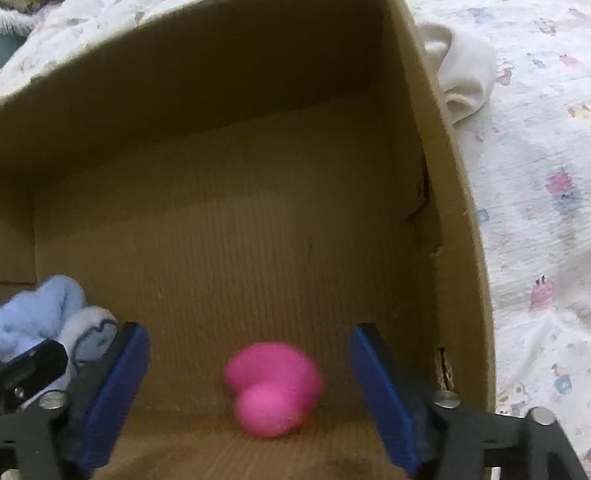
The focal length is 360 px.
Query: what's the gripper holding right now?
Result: nothing, it looks empty
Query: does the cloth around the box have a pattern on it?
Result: yes, it has small colourful marks printed on it.
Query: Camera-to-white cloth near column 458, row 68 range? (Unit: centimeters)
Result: 18.2
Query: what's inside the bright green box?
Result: the box is actually brown, and it has a bright pink thing and something pale blue and grey in it.
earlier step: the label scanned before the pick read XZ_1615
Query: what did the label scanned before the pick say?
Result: it read XZ_1615.
